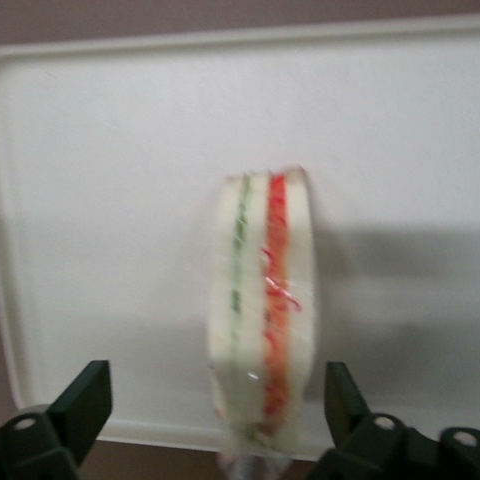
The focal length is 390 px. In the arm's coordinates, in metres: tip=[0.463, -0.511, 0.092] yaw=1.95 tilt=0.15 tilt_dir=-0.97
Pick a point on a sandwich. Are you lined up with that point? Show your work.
Sandwich: pixel (265, 320)
Going straight down, the gripper lands at: (225, 358)
Offset right in the picture ≈ 0.018 m
Offset up in the picture ≈ 0.015 m
Picture right, in the arm's axes = (cos(yaw), sin(yaw)) = (cos(1.95), sin(1.95)) = (-0.370, 0.929)
Picture up, in the arm's axes = (-sin(yaw), cos(yaw)) = (-0.929, -0.370)
Move = offset right * picture right + offset up * picture up = 0.018 * (-0.370, 0.929) + 0.015 * (-0.929, -0.370) = (-0.021, 0.011) m
New position = tip + move = (0.463, -0.511) + (-0.021, 0.011) = (0.442, -0.500) m
Distance to move = sqrt((-0.021)^2 + 0.011^2) = 0.024 m
Lined up (within 0.02 m)? 0.024 >= 0.02, so no
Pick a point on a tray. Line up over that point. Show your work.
Tray: pixel (427, 150)
Going straight down, the gripper lands at: (225, 358)
Offset right in the picture ≈ 0.101 m
Offset up in the picture ≈ 0.091 m
Picture right, in the arm's axes = (cos(yaw), sin(yaw)) = (cos(1.95), sin(1.95)) = (-0.370, 0.929)
Picture up, in the arm's axes = (-sin(yaw), cos(yaw)) = (-0.929, -0.370)
Move = offset right * picture right + offset up * picture up = 0.101 * (-0.370, 0.929) + 0.091 * (-0.929, -0.370) = (-0.122, 0.060) m
New position = tip + move = (0.463, -0.511) + (-0.122, 0.060) = (0.341, -0.451) m
Distance to move = sqrt((-0.122)^2 + 0.060^2) = 0.136 m
Already lined up (within 0.02 m)? 0.136 >= 0.02, so no
